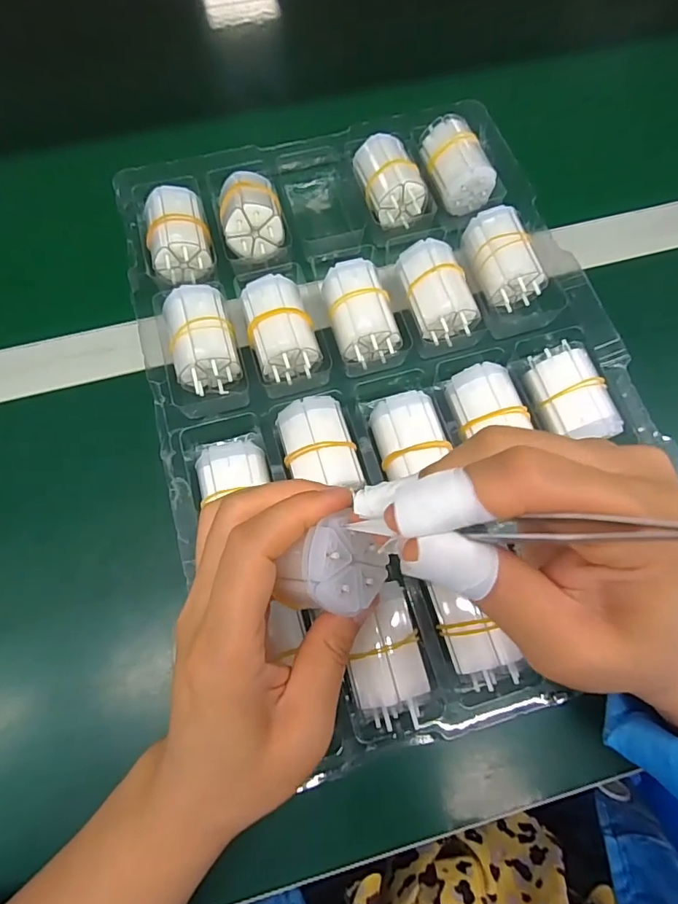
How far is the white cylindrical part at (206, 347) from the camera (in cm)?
30.1
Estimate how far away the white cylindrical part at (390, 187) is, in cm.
35.1
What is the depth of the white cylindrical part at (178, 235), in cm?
32.9
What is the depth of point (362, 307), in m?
0.290
